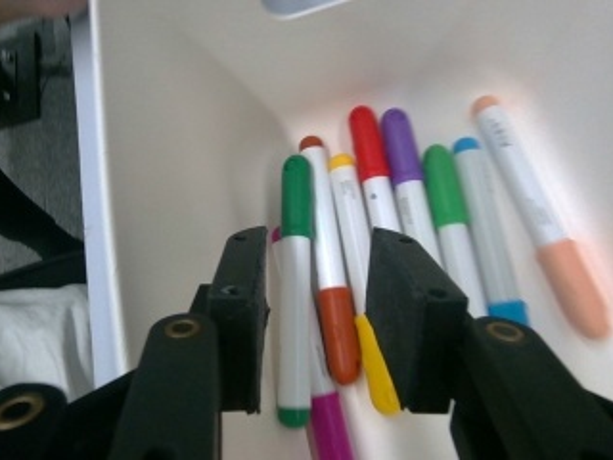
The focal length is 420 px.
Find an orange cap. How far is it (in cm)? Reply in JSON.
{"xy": [341, 340], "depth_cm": 20.0}
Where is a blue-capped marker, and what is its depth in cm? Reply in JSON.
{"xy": [504, 303], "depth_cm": 19.2}
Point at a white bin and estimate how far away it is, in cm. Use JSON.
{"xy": [211, 81], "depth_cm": 18.5}
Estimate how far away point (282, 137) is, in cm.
24.3
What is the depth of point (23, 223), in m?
0.461
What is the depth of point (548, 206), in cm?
20.3
